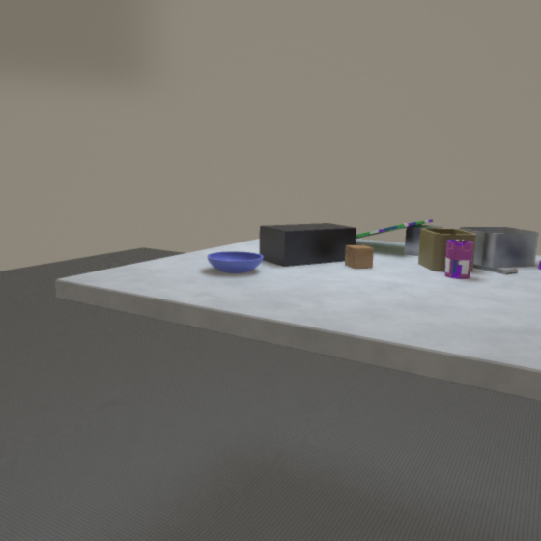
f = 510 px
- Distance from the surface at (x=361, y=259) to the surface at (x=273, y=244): 16.2 centimeters
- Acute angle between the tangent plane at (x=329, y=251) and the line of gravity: 0 deg
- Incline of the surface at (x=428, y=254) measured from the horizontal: 90 deg
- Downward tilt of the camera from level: 11 deg
